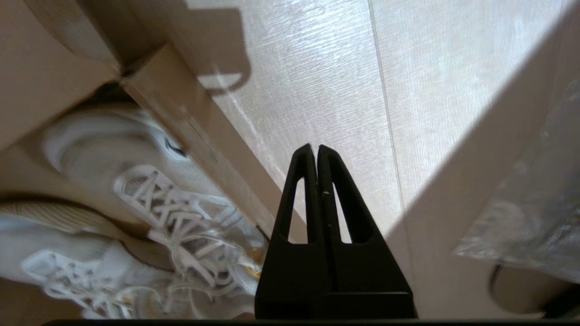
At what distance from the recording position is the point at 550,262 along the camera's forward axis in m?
0.523

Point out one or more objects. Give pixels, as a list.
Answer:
- shoes (150,213)
